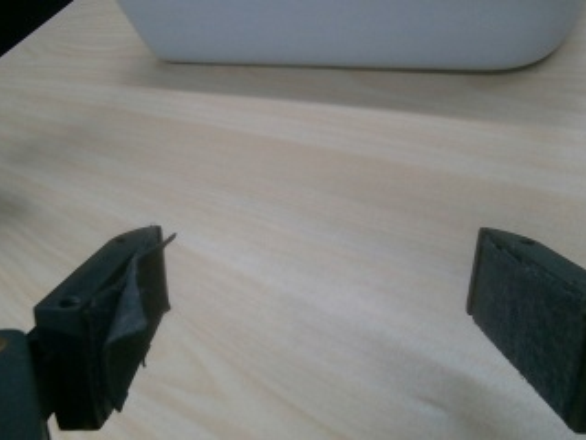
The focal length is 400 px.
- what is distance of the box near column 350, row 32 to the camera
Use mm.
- ~227 mm
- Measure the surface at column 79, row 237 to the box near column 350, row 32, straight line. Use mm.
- ~198 mm
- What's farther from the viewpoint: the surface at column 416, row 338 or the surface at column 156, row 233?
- The surface at column 416, row 338
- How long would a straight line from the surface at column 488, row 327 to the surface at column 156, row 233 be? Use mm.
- ~78 mm
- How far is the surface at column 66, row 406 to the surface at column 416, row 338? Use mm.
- ~117 mm
